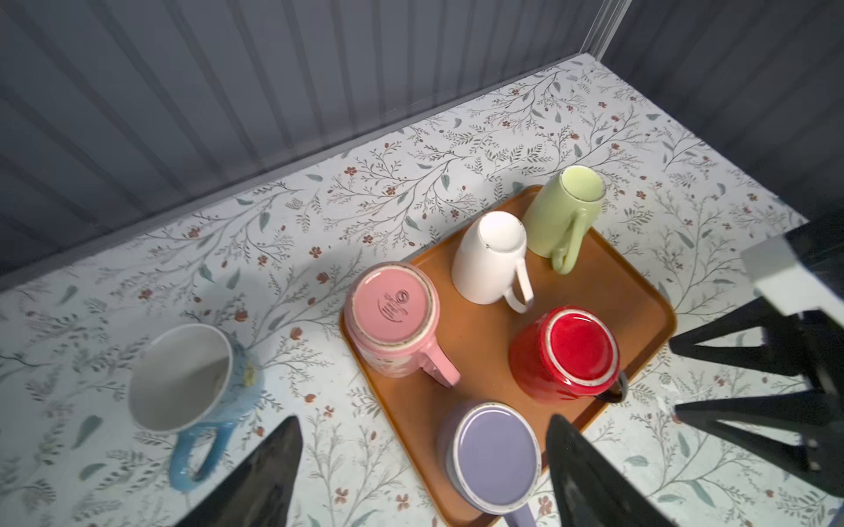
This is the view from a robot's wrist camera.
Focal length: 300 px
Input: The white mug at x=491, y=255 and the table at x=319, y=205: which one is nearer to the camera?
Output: The white mug.
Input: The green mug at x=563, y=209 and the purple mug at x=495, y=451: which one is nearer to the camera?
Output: The purple mug.
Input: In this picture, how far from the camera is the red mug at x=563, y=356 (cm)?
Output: 28.2 cm.
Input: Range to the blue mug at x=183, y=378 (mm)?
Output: 294 mm.
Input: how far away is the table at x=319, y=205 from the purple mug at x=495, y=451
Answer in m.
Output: 0.374 m.
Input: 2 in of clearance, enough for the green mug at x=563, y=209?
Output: No.
